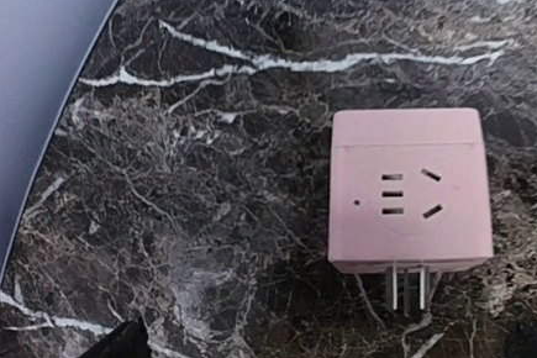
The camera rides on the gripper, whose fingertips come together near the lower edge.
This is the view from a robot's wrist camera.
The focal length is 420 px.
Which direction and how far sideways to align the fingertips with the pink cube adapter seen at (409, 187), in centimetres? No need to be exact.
Right 3 centimetres.
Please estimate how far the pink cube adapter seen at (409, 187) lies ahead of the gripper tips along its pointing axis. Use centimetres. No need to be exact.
7 centimetres.
